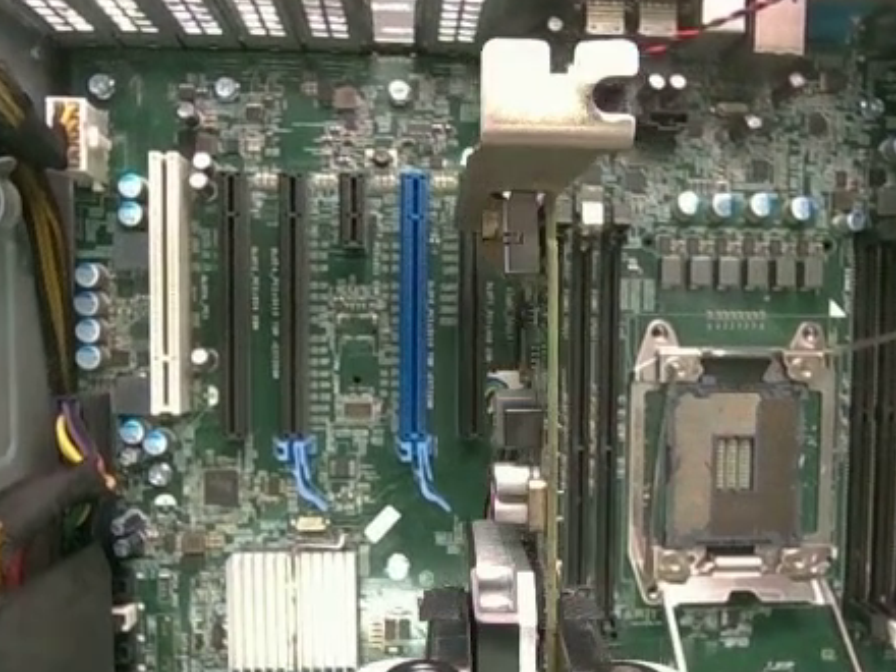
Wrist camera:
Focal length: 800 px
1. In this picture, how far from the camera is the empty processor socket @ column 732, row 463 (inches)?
approx. 11.4 inches
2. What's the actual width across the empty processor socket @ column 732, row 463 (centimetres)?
approx. 7.8 centimetres
